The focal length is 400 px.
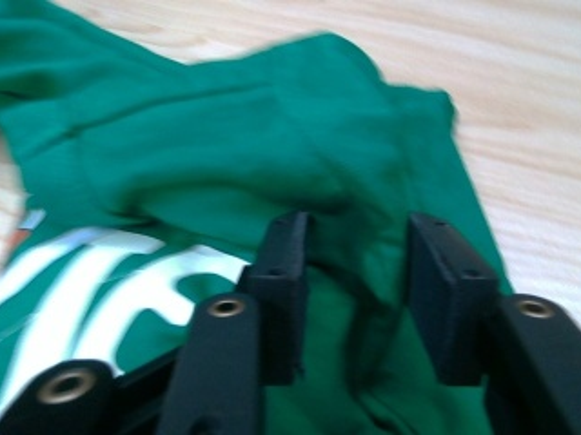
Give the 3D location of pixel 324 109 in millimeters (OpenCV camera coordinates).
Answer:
(14, -45, 166)

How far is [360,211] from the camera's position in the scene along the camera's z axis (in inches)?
5.09

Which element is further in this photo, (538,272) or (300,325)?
(538,272)

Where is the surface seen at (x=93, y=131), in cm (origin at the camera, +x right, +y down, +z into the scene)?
(-8.2, -3.6, 17.2)

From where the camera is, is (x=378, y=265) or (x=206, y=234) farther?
(x=206, y=234)

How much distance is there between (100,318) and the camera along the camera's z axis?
0.410 ft

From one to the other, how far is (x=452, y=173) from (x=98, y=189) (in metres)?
0.139

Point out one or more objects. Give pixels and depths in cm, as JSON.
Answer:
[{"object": "shirt", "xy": [238, 154], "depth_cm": 15.0}]

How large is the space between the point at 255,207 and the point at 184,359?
0.093 meters

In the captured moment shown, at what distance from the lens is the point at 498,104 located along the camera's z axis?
177 millimetres

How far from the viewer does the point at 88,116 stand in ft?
0.577

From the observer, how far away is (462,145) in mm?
166

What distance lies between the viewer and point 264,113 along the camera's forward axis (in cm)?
16.8

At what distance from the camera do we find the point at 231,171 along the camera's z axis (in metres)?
0.145

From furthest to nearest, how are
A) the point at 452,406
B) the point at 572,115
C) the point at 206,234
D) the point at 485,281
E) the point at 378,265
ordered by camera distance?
the point at 572,115 > the point at 206,234 > the point at 378,265 > the point at 452,406 > the point at 485,281

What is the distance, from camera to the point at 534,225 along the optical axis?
0.142 meters

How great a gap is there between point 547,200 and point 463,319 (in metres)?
0.107

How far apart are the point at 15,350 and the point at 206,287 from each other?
5.4cm
